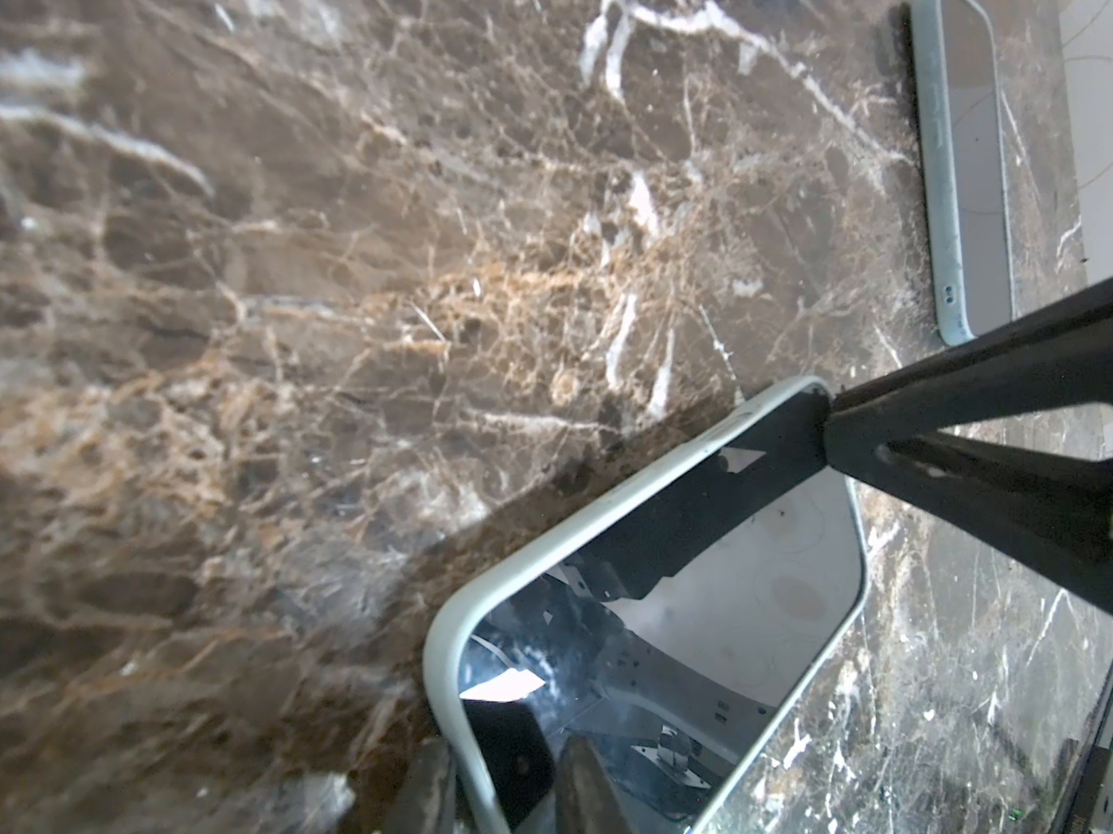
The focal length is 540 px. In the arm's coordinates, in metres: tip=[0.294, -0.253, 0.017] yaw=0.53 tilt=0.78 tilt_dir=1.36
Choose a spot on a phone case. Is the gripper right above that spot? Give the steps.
Phone case: at (449, 648)
Where the gripper would land: (490, 767)
Error right in the image ≈ -0.009 m
Error up in the image ≈ 0.020 m
Image right, in the arm's axes = (cos(yaw), sin(yaw)) = (cos(0.53), sin(0.53)) = (0.863, 0.506)
Image up, in the arm's axes = (-sin(yaw), cos(yaw)) = (-0.506, 0.863)
Move = error right × image right + error up × image up = -0.009 × (0.863, 0.506) + 0.020 × (-0.506, 0.863) = (-0.018, 0.013) m
New position = tip + move = (0.294, -0.253) + (-0.018, 0.013) = (0.276, -0.240) m
Length of the move = √((-0.018)² + 0.013²) = 0.022 m
Lined up (within 0.02 m)? 0.022 ≥ 0.02, so no
